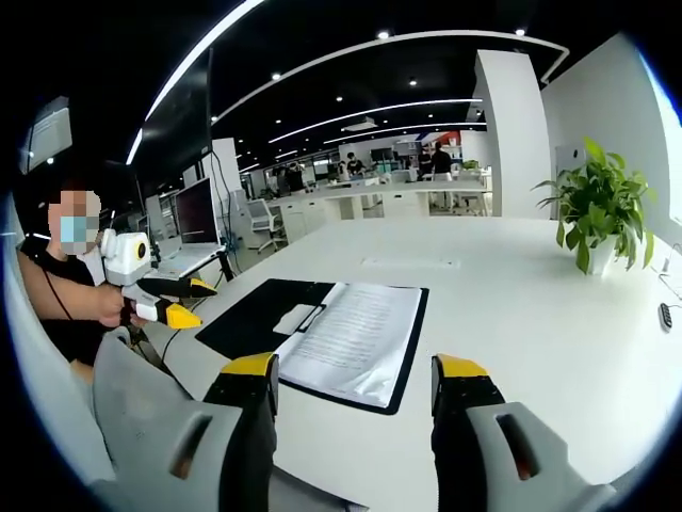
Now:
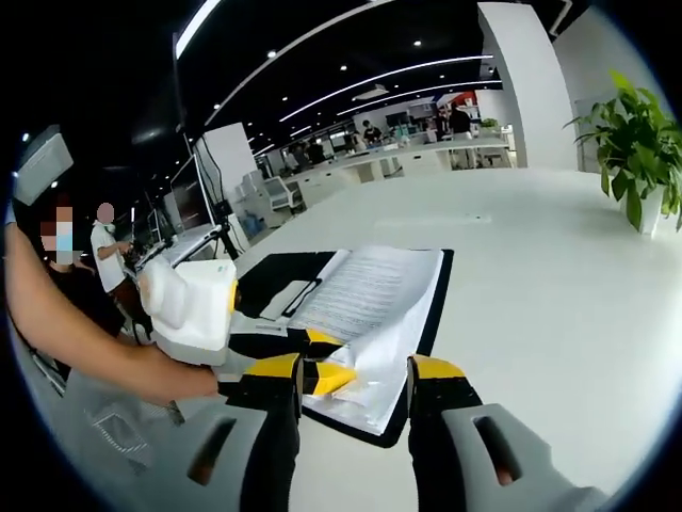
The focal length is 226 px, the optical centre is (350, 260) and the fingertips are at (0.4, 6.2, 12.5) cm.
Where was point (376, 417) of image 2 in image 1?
[381, 394]
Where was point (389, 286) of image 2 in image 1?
[381, 313]
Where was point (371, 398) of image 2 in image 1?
[376, 383]
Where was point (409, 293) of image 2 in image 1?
[396, 319]
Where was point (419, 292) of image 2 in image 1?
[404, 319]
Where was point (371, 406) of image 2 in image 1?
[375, 388]
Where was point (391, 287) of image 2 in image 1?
[383, 314]
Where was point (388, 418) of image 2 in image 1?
[390, 395]
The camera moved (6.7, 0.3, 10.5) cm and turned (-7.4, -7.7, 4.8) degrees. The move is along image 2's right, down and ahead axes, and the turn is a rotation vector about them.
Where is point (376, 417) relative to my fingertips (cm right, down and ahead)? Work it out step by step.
In image 1: (381, 394)
Lens distortion: significant, but it mostly cancels in the depth
Without the rotation = (381, 394) rotated by (7.4, 7.7, -4.8) degrees = (419, 356)
Shift in y = 356 - 417 = -61 px
Pixels from centre = 356 - 260 = 96 px
Depth = (focal length × move down - pixels from centre × move ahead) / shift = (226 × 0.3 - 96 × 10.5) / (-61) = (67.8 - 1008) / (-61) = -940.2 / (-61) = 15.4 cm
Right of the camera ≈ 2.2 cm
Down from the camera ≈ 13.1 cm
Offset = (right, down, depth) - fingertips = (2.2, 13.1, 15.4) - (0.4, 6.2, 12.5) = (1.8, 6.9, 2.9) cm
Is that point where the fingertips would close? no
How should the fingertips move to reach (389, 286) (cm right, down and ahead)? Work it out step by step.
In image 1: (381, 313)
Lens distortion: small
Without the rotation = (381, 313) rotated by (7.4, 7.7, -4.8) degrees = (415, 280)
Shift in x = 415 - 389 = 26 px
Pixels from centre = 415 - 350 = 65 px
Depth = (focal length × move right - pixels from centre × move ahead) / shift = (226 × 6.7 - 65 × 10.5) / 26 = (1514.2 - 682.5) / 26 = 831.7 / 26 = 32.0 cm
Right of the camera = (x - centre x) × depth / focal length = (389 - 350) × 32.0 / 226 = 5.5 cm
Down from the camera = (y - centre y) × depth / focal length = (286 - 260) × 32.0 / 226 = 3.7 cm
Offset = (right, down, depth) - fingertips = (5.5, 3.7, 32.0) - (0.4, 6.2, 12.5) = (5.1, -2.5, 19.5) cm
Is that point where the fingertips would close? no
